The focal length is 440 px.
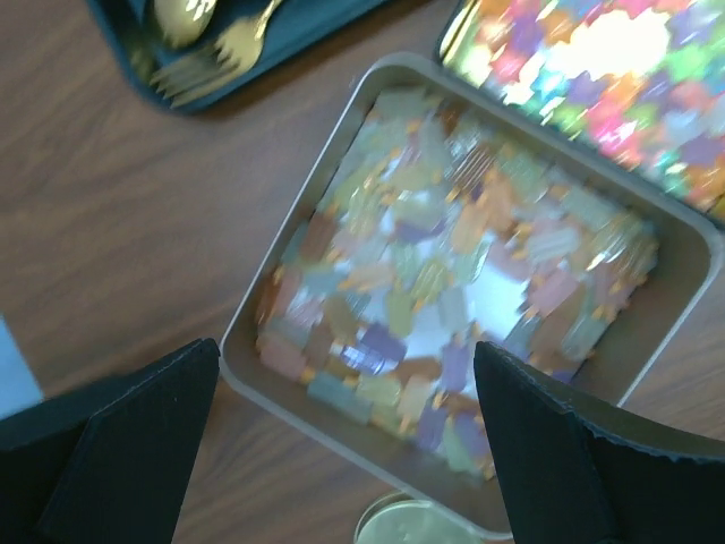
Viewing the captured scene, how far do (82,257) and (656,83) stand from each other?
35.9cm

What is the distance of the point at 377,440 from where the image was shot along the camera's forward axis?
10.29 inches

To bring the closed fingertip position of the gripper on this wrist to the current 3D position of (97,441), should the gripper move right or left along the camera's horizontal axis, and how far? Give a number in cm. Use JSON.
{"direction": "left", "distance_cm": 4.2}

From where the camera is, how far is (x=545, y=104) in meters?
0.238

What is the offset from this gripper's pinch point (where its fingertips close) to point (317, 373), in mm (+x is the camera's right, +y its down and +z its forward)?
(-24, 36, 125)

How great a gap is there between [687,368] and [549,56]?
19.5cm

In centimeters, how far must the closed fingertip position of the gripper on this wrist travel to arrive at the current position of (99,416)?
7.9

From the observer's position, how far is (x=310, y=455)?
291mm

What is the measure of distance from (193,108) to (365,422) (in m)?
0.215

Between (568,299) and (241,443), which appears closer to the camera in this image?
(568,299)

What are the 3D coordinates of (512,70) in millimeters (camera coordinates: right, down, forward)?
(78, -112, 239)

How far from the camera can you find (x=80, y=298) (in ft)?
0.973

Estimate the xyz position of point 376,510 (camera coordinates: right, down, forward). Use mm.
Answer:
(4, 155, 289)

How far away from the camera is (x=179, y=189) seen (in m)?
0.278

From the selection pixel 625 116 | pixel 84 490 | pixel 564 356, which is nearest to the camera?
pixel 84 490

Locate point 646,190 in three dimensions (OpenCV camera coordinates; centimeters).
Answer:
(12.6, -3.9, 19.9)

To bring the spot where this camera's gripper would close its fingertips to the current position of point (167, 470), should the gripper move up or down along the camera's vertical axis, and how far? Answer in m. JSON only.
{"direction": "down", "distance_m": 0.024}

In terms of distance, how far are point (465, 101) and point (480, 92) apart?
0.011 m

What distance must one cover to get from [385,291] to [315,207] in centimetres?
6.5

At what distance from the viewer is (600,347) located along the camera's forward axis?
0.246 metres

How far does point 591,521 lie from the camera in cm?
7.3

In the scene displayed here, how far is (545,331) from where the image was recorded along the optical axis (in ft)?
0.832

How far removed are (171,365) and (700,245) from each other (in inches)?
8.85

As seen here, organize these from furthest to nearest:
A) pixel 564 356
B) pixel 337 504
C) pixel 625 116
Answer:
1. pixel 337 504
2. pixel 564 356
3. pixel 625 116

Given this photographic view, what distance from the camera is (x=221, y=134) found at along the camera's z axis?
27.1cm

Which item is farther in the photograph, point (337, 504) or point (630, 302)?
point (337, 504)

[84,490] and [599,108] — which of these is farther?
[599,108]
